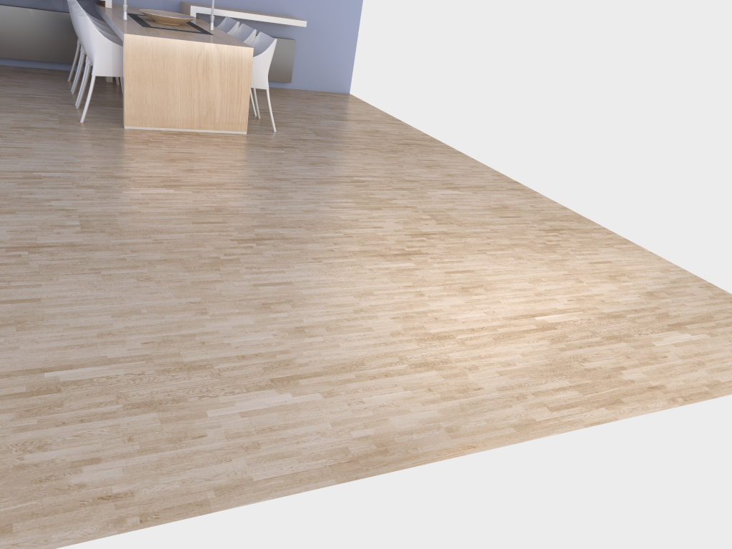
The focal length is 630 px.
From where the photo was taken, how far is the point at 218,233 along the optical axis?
3.45 m

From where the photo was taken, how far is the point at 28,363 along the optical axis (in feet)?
7.13

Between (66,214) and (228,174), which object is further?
(228,174)

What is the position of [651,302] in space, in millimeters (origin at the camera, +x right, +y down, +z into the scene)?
(1594, 154, 3538)

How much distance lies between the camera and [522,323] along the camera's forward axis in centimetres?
305

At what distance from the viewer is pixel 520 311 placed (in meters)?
3.16

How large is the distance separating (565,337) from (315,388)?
131 cm

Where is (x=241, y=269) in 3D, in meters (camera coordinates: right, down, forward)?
(-0.61, -0.03, 3.09)

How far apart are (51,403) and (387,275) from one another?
175cm

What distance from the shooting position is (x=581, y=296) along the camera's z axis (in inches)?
136

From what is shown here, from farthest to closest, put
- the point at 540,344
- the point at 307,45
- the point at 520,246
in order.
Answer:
the point at 307,45, the point at 520,246, the point at 540,344

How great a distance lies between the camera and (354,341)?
2649mm

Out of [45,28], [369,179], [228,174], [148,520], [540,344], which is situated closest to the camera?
[148,520]

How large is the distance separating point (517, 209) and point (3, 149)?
3567mm

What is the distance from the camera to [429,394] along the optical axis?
238 centimetres

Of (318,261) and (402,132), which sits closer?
(318,261)

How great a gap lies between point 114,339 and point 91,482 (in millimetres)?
740

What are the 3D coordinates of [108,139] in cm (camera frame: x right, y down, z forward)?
(-191, -100, 470)

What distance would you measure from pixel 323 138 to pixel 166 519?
4557 millimetres

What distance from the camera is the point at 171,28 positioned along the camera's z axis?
5516mm

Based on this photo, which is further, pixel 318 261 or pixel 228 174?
pixel 228 174

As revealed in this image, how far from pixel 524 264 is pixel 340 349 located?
161cm

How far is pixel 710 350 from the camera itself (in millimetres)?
3102
